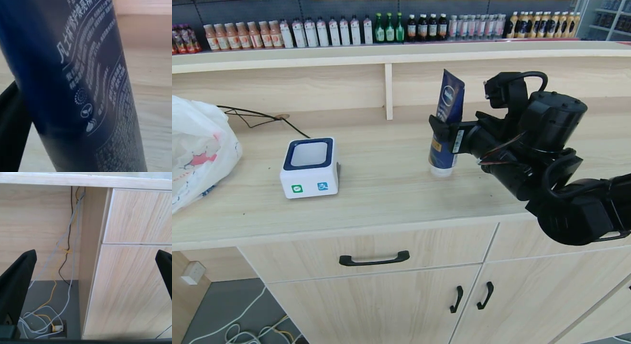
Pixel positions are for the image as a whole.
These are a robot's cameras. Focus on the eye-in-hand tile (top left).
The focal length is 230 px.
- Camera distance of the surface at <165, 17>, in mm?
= 386
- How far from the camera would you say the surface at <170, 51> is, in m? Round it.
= 0.30
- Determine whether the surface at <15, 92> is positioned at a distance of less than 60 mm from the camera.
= no
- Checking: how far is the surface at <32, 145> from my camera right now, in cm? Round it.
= 24
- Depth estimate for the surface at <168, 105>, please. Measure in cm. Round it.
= 23
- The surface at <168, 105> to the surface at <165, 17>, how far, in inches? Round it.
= 8
